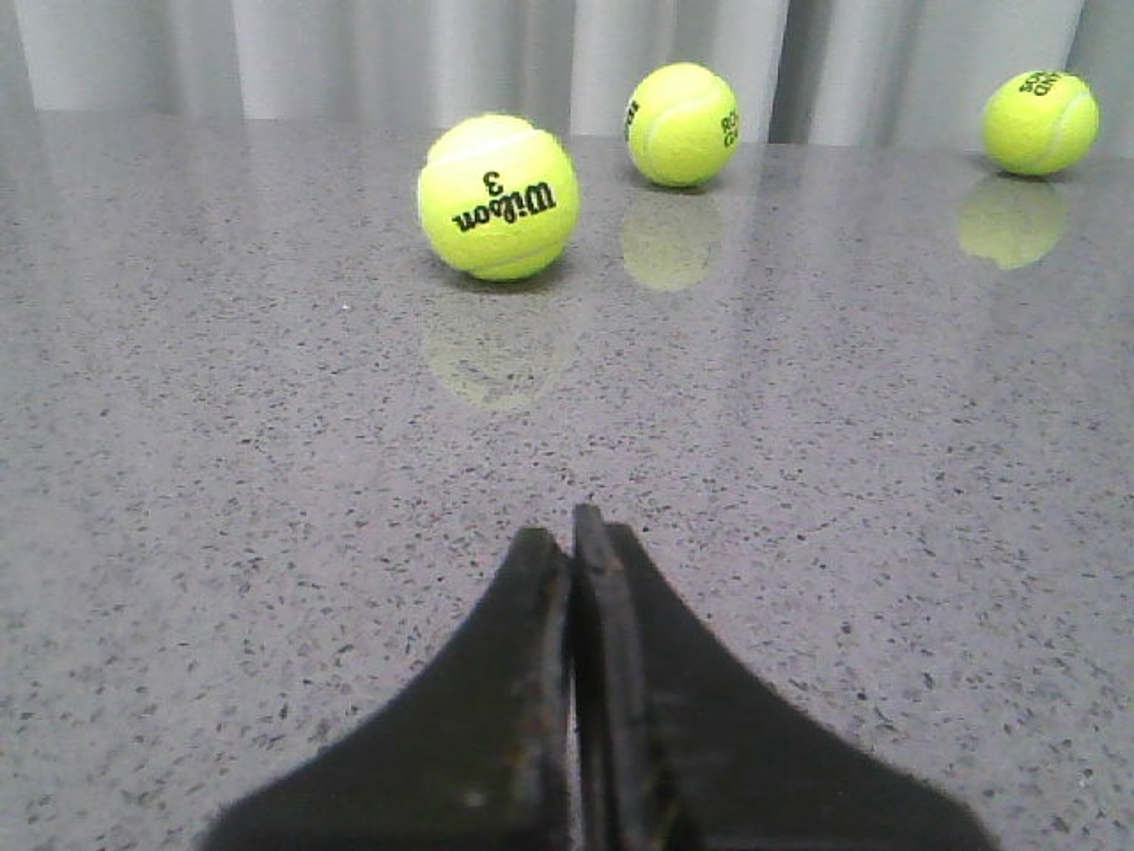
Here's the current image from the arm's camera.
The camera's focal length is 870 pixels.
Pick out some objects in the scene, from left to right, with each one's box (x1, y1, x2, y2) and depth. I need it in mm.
yellow tennis ball: [418, 115, 579, 282]; 339 mm
yellow tennis ball: [624, 62, 741, 186]; 477 mm
yellow tennis ball: [983, 71, 1100, 176]; 534 mm

